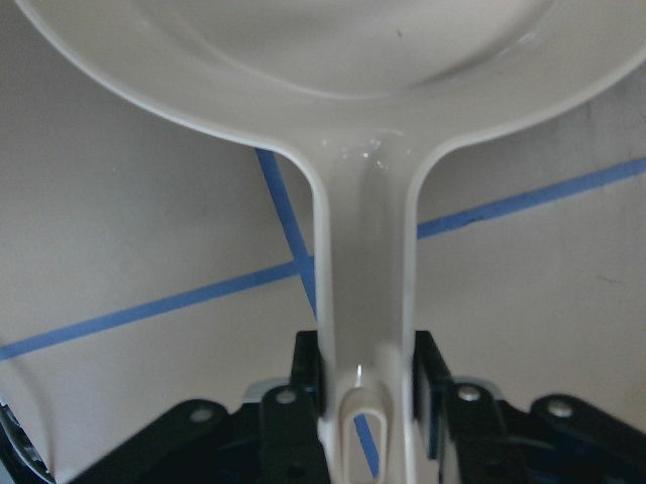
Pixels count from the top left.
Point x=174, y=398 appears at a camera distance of 13 in.
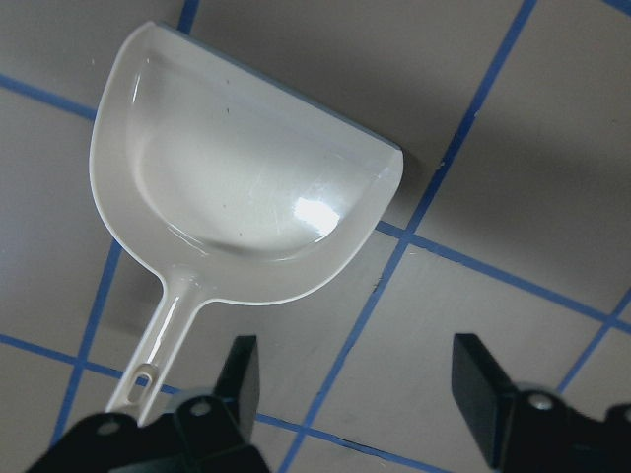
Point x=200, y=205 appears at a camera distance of 16 in.
